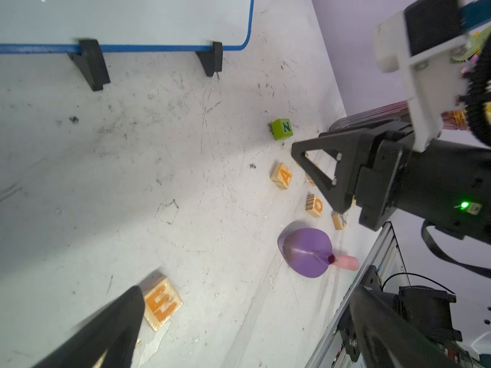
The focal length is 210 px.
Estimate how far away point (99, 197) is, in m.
0.178
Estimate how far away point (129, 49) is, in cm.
19.6
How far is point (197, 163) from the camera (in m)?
0.247
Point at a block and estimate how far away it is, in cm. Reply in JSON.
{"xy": [164, 302], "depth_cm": 18.1}
